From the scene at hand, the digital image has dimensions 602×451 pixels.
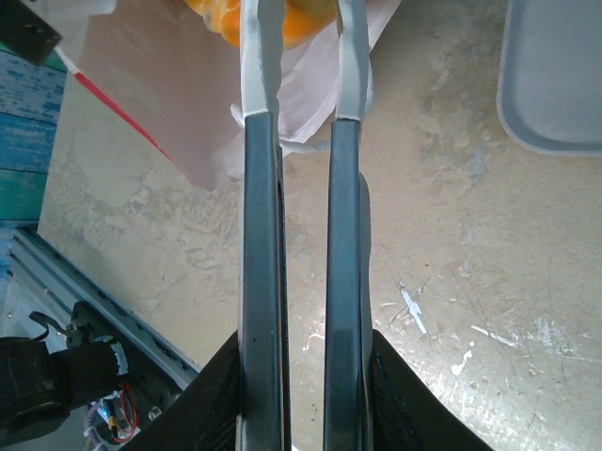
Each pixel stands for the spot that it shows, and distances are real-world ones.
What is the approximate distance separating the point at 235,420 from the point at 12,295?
678 millimetres

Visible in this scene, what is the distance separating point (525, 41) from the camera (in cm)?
21.7

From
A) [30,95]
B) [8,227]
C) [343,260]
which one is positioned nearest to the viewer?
[343,260]

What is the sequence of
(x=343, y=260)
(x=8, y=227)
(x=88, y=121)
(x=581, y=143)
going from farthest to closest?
1. (x=8, y=227)
2. (x=88, y=121)
3. (x=581, y=143)
4. (x=343, y=260)

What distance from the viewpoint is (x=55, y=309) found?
0.510 m

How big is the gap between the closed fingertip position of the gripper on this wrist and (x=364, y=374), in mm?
22

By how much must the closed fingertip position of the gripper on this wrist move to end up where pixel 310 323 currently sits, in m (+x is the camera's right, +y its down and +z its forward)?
(0.006, 0.048, 0.200)

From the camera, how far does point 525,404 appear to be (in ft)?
0.714

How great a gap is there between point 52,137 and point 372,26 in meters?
0.569

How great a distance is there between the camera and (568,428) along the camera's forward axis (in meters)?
0.207

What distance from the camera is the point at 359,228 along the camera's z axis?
3.25 inches

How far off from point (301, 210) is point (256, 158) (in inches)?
8.53

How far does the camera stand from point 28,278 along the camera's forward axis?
1.812ft

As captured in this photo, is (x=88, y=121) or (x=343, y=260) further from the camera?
(x=88, y=121)

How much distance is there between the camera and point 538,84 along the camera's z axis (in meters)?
0.214

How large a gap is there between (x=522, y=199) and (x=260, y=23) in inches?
7.60

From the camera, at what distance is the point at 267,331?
0.077 metres

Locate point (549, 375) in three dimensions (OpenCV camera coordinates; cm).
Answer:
(14.4, 8.8, 21.1)

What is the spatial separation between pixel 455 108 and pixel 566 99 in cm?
6.0

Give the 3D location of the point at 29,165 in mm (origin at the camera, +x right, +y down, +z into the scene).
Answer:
(-418, -89, 561)

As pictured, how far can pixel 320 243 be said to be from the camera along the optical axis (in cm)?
29.2

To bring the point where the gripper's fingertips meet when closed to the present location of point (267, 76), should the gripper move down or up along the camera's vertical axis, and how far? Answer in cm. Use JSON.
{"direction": "up", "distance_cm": 6.9}

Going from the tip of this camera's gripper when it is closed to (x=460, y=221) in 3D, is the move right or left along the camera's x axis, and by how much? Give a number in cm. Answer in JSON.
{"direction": "right", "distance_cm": 10.2}

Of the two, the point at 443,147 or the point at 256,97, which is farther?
the point at 443,147

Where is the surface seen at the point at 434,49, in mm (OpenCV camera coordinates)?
(90, -118, 247)

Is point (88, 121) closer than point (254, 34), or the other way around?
point (254, 34)
